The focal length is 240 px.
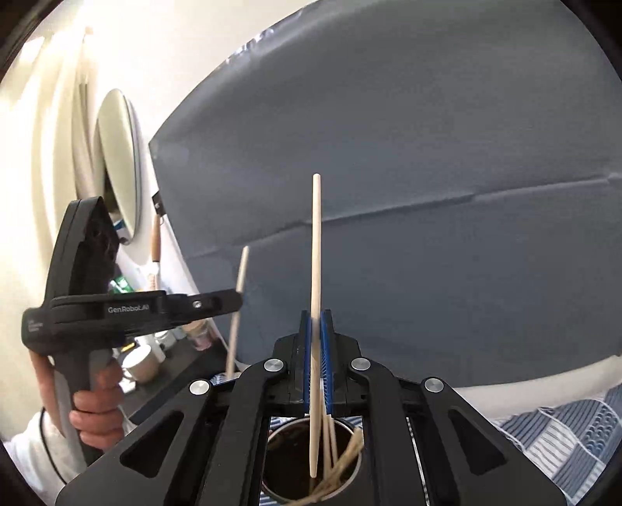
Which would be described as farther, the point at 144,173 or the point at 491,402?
the point at 144,173

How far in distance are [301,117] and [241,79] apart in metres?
0.129

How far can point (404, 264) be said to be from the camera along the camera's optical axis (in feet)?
0.894

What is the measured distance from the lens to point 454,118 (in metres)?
0.180

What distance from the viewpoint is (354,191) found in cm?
26.8

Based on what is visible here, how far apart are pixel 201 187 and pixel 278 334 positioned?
1.037ft

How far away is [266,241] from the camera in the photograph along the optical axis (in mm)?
364

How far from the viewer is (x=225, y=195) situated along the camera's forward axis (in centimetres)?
37.2

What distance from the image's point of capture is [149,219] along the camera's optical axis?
1.845 feet

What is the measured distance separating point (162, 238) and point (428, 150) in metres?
0.629

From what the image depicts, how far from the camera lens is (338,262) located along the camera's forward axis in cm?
31.6

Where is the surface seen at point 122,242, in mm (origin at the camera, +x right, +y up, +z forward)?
(-802, 70, 791)

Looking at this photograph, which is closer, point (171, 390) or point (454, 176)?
point (454, 176)

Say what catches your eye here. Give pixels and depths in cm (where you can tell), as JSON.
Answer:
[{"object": "cluttered dark shelf", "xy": [175, 358], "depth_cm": 55.4}, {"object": "round mirror", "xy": [118, 164]}]

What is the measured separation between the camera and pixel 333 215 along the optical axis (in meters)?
0.293

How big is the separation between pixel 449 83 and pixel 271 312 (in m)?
0.441

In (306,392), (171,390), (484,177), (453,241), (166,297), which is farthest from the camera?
(171,390)

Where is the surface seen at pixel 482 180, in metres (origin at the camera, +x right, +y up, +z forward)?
(0.178, 0.081, 0.191)
